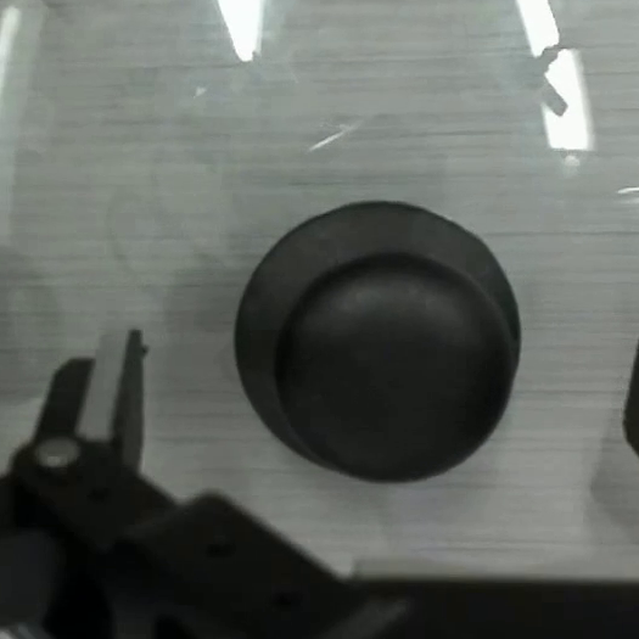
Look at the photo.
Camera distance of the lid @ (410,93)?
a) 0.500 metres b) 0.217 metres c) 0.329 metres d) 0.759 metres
b
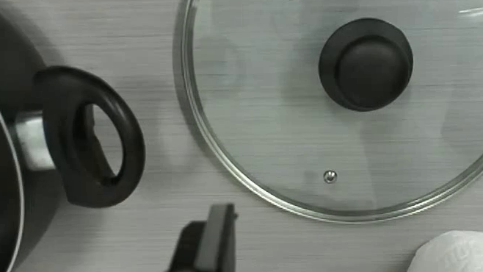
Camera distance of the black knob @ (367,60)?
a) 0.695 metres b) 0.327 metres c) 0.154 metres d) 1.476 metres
b
